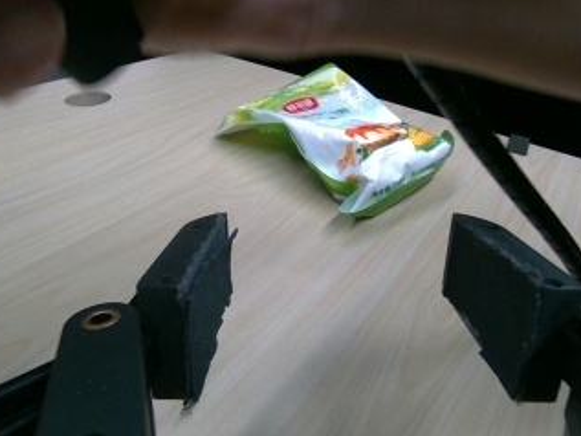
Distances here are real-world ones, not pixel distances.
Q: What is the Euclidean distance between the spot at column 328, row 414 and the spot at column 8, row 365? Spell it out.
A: sixteen centimetres
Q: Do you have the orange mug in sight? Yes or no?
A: no
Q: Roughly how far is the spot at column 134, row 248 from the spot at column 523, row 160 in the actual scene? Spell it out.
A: thirty-seven centimetres
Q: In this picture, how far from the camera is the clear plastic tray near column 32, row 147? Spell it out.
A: clear plastic tray not visible
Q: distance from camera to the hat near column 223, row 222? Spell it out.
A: not in view
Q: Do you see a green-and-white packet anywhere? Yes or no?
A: yes
